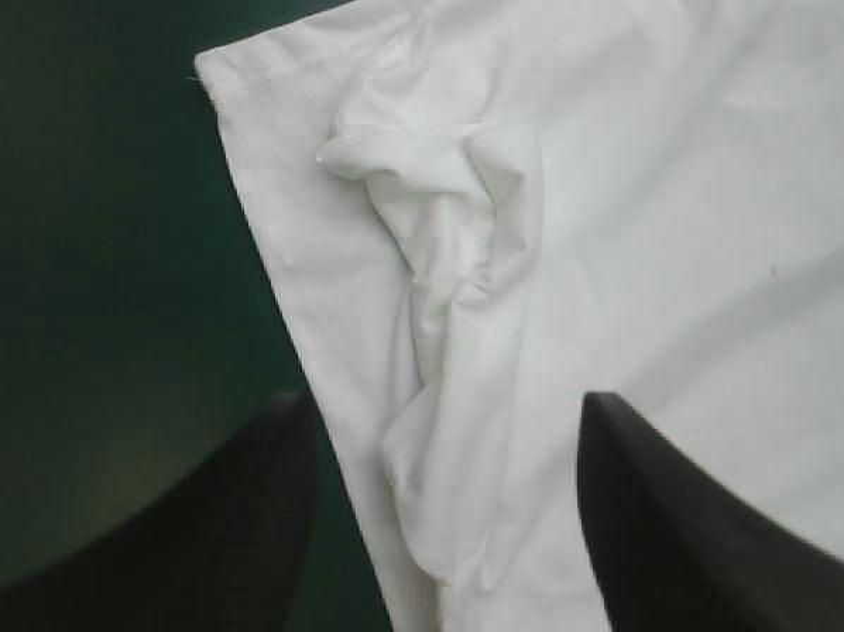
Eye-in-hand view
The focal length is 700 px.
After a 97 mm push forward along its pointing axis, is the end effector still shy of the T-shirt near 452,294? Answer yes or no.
yes
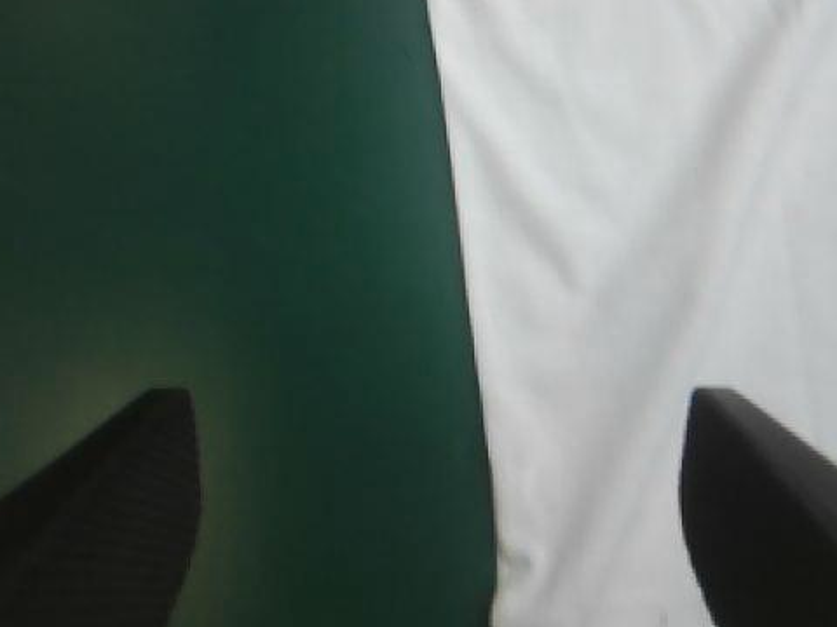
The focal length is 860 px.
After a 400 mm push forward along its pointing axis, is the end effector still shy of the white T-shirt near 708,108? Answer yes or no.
no
